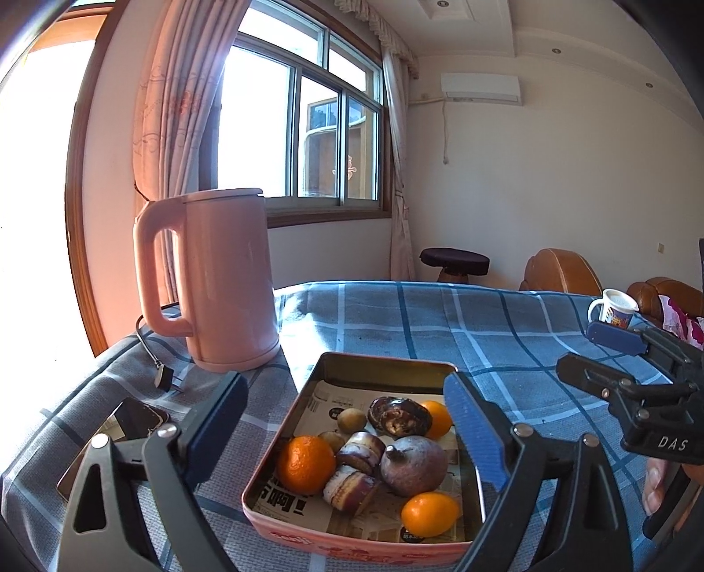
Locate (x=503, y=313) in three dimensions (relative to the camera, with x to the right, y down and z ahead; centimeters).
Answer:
(30.0, 2.4, 44.3)

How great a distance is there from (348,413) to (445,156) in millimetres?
2685

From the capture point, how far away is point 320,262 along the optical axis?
66.03 inches

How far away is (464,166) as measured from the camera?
2.17 meters

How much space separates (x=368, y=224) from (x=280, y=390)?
1.99 m

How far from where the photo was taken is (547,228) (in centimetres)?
189.7

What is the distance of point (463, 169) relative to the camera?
2.17 metres

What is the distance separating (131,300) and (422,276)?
95.84 inches

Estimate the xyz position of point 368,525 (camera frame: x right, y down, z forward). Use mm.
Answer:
(17, 161, 144)

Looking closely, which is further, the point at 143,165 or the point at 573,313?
the point at 143,165

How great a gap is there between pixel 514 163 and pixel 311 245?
202.9cm

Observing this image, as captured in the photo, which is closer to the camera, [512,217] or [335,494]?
[335,494]

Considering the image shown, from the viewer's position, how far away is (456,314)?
444 millimetres

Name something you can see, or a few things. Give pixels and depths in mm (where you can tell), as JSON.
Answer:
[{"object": "phone", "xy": [128, 422], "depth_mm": 194}, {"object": "dull purple round fruit", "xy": [413, 463], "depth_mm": 157}, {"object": "blue checked tablecloth", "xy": [484, 325], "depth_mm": 428}, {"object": "pink electric kettle", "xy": [219, 281], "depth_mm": 296}, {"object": "pink tin", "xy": [307, 534]}]

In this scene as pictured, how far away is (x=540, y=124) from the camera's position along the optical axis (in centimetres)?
157.7

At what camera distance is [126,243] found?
2.255 ft

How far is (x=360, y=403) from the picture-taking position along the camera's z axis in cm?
27.8

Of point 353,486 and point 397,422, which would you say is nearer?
point 353,486
